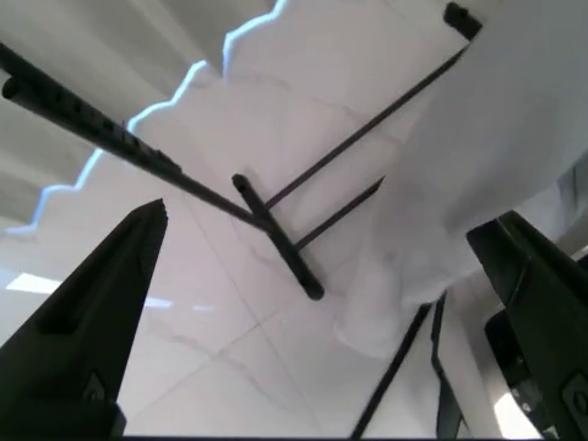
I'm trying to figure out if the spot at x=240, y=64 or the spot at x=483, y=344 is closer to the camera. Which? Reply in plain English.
That's the spot at x=483, y=344.
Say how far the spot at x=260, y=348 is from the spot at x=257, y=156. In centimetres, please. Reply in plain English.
I'd say 52.0 centimeters.
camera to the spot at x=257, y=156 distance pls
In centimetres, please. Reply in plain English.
112.8 centimeters, roughly.
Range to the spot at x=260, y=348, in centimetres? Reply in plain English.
Close to 99.7 centimeters.
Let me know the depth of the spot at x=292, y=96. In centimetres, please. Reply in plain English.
It's about 113.8 centimeters away.
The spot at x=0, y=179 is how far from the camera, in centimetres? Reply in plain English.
117.5 centimeters, roughly.
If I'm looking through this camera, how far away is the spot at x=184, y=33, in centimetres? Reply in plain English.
108.1 centimeters from the camera.
